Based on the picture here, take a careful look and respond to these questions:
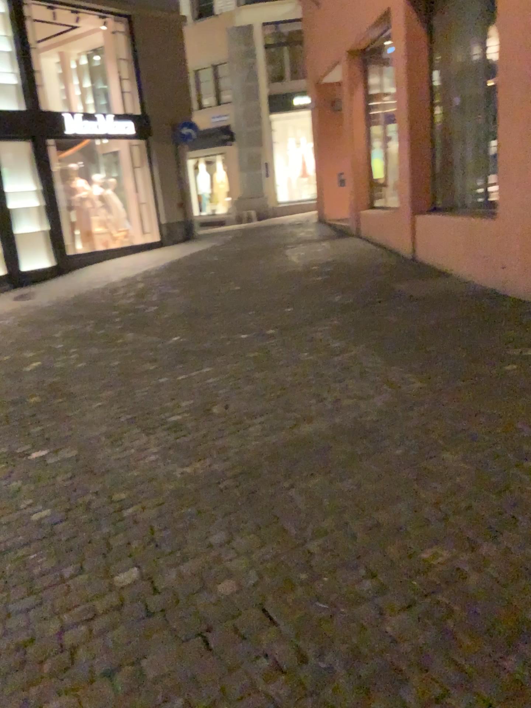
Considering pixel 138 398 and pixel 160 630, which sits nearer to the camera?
pixel 160 630

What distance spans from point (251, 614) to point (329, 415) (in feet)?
5.30

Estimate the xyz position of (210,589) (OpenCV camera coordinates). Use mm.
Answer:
(-193, 867, 2109)

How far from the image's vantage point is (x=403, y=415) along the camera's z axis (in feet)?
10.7

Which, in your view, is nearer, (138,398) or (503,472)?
(503,472)

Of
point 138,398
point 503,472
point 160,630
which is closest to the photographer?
point 160,630

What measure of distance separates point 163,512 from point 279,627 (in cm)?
98

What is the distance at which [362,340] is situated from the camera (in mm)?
4715

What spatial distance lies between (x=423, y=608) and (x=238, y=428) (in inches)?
70.5

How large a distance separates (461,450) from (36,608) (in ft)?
6.29

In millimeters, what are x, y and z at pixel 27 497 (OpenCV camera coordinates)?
(-1243, 796, 3102)

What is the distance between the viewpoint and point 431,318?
4988 mm

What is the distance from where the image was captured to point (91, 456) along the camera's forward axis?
349 centimetres

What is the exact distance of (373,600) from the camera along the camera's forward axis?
6.26ft

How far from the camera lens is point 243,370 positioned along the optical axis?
4504 mm

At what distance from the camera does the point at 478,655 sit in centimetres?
163

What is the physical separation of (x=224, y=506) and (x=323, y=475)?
0.48 meters

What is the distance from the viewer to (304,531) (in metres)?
2.36

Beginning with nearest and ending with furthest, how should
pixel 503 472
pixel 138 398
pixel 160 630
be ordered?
pixel 160 630
pixel 503 472
pixel 138 398

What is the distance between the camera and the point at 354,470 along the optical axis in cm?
276

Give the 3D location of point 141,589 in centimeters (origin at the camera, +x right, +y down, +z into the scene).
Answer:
(-45, 89, 218)

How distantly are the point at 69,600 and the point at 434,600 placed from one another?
1.31 metres
